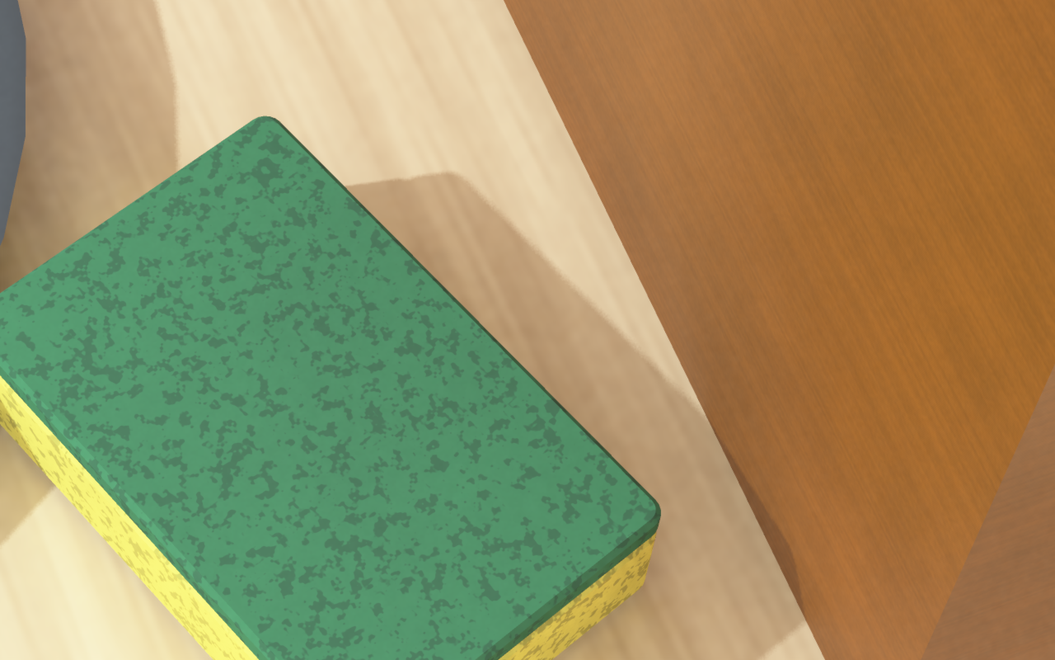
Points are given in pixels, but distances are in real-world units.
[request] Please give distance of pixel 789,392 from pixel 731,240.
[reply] Taking depth into account, pixel 789,392 and pixel 731,240 are 2.7 cm apart.
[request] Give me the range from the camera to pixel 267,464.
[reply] Seen from the camera, pixel 267,464 lies at a depth of 51.8 cm.
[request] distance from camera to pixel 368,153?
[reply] In camera coordinates, pixel 368,153 has a depth of 58.2 cm.
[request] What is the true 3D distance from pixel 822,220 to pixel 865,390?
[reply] The distance from pixel 822,220 to pixel 865,390 is 2.7 cm.
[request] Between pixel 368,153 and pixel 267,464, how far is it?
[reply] Pixel 267,464 and pixel 368,153 are 8.6 cm apart.
